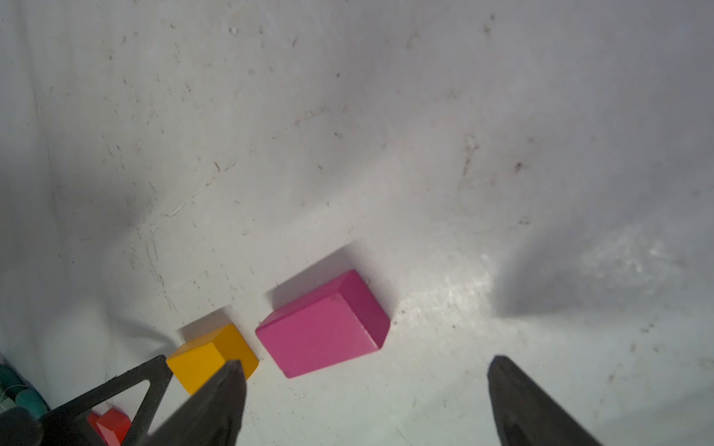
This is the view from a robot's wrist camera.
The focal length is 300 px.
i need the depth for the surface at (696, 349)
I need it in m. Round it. 0.09 metres
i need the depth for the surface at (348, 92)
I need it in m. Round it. 0.10 metres
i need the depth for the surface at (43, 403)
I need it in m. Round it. 0.45 metres
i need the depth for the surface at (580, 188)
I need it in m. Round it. 0.08 metres
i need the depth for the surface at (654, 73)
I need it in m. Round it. 0.07 metres
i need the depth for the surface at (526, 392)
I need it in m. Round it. 0.08 metres
